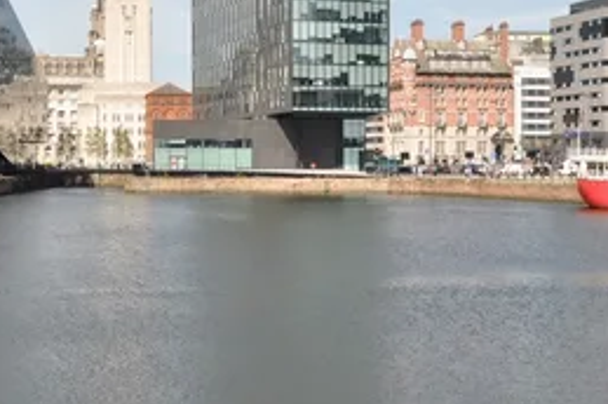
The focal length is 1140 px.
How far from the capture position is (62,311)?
3738 centimetres

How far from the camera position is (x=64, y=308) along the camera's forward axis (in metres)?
37.9

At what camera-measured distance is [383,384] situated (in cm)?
2644

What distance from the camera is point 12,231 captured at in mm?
73449

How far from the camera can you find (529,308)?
3932 centimetres

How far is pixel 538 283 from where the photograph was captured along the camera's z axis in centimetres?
4690

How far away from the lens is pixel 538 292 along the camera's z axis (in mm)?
43838

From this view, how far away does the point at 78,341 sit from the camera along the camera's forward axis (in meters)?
31.4

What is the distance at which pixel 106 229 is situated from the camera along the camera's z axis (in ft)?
256
